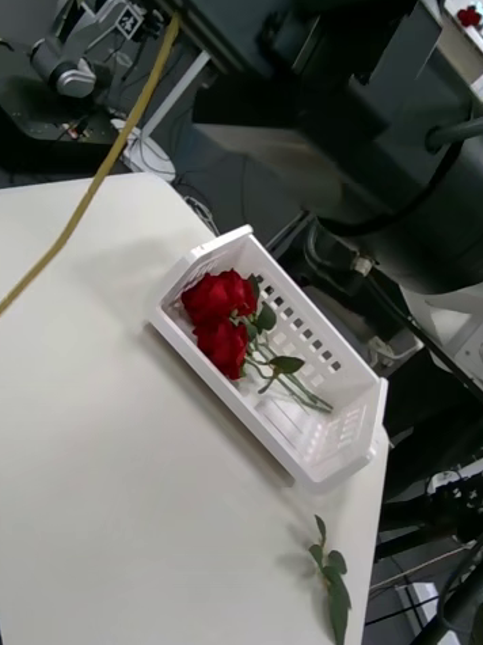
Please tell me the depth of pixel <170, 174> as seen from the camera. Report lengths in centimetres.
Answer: 302.1 cm
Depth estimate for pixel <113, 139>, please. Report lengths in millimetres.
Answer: 2464 mm
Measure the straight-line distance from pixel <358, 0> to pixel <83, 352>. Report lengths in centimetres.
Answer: 49.9 cm
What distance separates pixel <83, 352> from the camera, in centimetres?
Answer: 60.7 cm
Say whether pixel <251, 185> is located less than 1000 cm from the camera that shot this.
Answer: Yes
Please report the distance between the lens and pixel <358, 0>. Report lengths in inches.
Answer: 7.2 in
